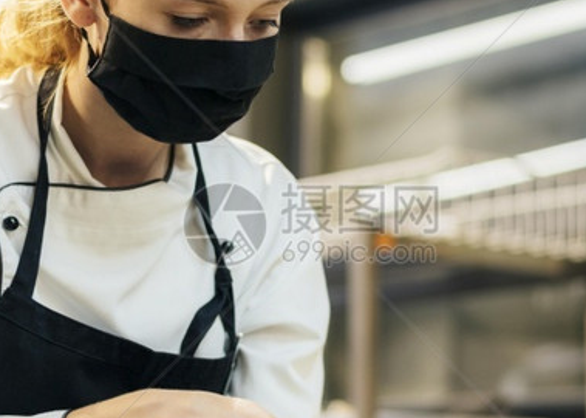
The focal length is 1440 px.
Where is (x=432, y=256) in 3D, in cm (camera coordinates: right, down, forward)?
(28, 9, 286)

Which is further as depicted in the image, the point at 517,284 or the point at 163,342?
the point at 517,284

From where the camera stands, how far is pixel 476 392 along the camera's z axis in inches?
128

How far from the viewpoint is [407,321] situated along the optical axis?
3.40 meters

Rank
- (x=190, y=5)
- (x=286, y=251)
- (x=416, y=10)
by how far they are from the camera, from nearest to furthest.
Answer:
(x=190, y=5), (x=286, y=251), (x=416, y=10)

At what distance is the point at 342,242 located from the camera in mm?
2787

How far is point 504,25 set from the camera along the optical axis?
3323 millimetres

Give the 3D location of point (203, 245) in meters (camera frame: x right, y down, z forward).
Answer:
(-0.09, 0.04, 1.44)

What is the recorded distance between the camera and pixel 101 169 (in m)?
1.41

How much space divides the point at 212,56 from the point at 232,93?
0.04 metres

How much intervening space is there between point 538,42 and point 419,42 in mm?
320

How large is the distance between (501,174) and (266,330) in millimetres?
1825

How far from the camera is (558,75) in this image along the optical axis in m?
3.29

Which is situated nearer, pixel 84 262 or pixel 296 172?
pixel 84 262

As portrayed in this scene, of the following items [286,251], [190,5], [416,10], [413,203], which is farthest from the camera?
[416,10]

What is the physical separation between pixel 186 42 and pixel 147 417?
0.36 metres

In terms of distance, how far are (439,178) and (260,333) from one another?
1.82m

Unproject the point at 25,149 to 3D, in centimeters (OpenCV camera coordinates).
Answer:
(-25, -6, 135)

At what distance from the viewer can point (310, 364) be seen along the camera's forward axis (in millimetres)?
1490

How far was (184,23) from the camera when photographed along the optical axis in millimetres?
1290

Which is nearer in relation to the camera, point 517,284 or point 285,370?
point 285,370

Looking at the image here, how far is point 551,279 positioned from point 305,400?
1657 millimetres

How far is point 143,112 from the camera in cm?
132
